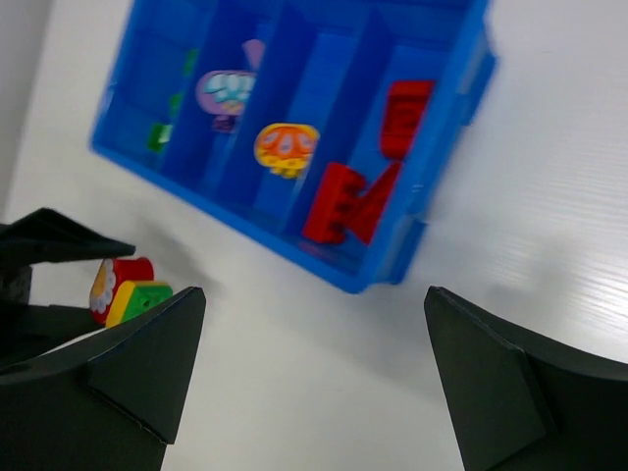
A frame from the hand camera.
Query: depth from camera for point (446,139)
a. 9.7 inches
b. 6.8 inches
Result: a. 9.7 inches
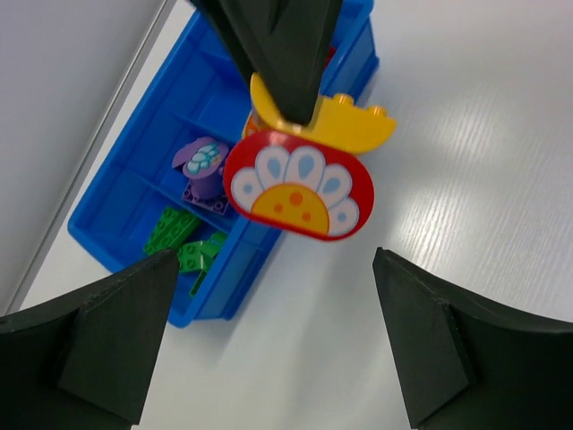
Query: depth from camera for point (64,242)
a. 162.9 inches
b. 19.6 inches
c. 39.7 inches
d. 80.4 inches
Result: b. 19.6 inches
